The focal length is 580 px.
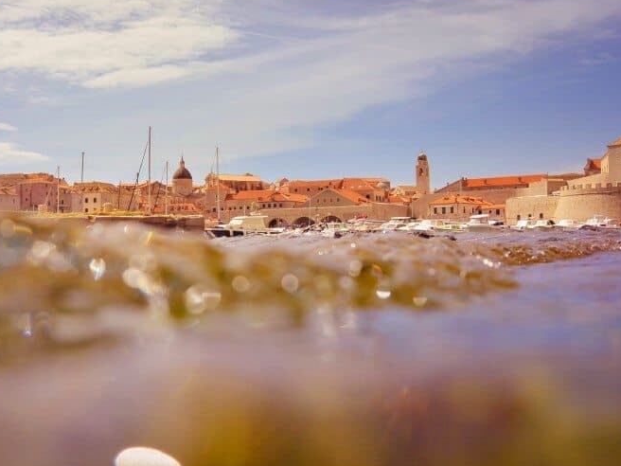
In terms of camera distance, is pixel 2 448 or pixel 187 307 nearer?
pixel 2 448

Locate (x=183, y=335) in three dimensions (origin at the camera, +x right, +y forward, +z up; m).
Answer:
(-0.74, 3.34, -0.60)

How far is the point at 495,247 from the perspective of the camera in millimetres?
10681

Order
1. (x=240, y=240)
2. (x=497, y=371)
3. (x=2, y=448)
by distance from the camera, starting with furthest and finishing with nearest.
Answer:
(x=240, y=240) → (x=497, y=371) → (x=2, y=448)

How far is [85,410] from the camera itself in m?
2.47

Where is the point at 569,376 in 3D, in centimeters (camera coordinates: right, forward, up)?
(127, 284, -70)

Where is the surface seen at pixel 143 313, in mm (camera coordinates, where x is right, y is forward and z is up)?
(-1030, 3552, -493)

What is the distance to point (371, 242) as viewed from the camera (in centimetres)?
770

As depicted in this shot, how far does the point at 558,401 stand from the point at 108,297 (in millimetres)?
2590

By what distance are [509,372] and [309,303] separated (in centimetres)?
166

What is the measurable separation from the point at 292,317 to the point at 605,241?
16206mm

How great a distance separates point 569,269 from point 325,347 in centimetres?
618

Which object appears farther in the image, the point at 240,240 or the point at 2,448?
the point at 240,240

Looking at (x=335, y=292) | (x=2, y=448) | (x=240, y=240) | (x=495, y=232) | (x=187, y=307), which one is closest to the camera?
(x=2, y=448)

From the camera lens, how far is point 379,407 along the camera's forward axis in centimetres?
255

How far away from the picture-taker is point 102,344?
3081 mm

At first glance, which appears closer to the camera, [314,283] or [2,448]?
[2,448]

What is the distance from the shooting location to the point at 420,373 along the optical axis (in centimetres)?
286

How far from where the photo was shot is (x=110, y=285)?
374cm

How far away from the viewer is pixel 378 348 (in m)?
3.27

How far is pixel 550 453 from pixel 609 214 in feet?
248

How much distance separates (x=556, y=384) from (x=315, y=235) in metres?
50.8

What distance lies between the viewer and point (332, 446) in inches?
90.7
